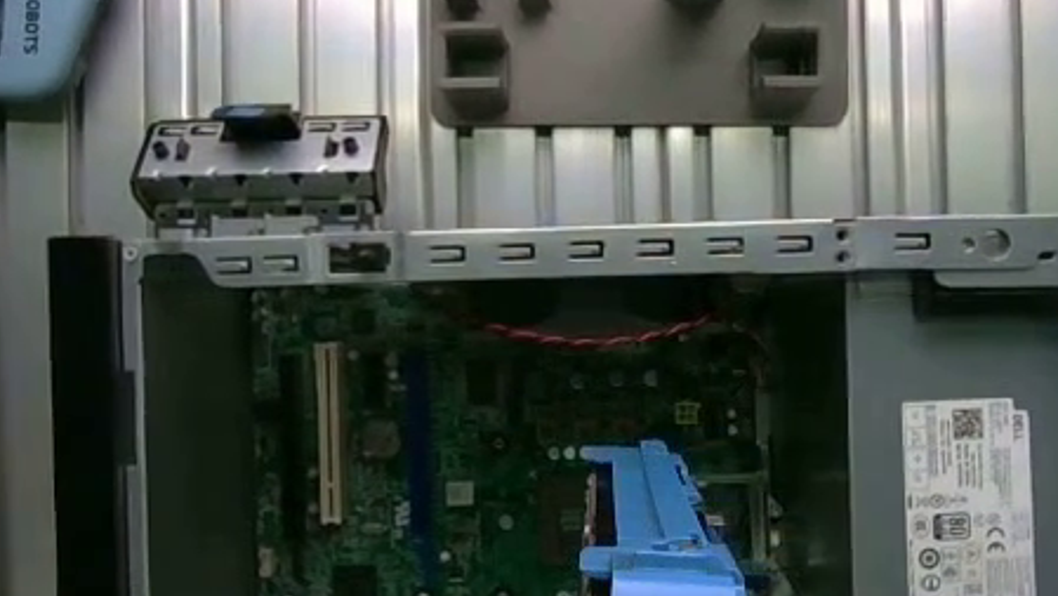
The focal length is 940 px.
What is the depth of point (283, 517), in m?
0.448
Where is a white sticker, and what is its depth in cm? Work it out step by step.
Pixel: (967, 510)
Opposite edges: (906, 519), (1034, 514)
Size in pixels = sqrt((1034 - 906)^2 + (519 - 514)^2) = 128 px
Physical size: about 4.3 cm
Distance = focal length * physical size / size in pixels = 940 * 4.3 / 128 = 31.6 cm
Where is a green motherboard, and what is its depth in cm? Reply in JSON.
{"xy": [463, 500], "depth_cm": 44.9}
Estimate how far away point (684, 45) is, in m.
0.465
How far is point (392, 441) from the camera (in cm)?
44.4
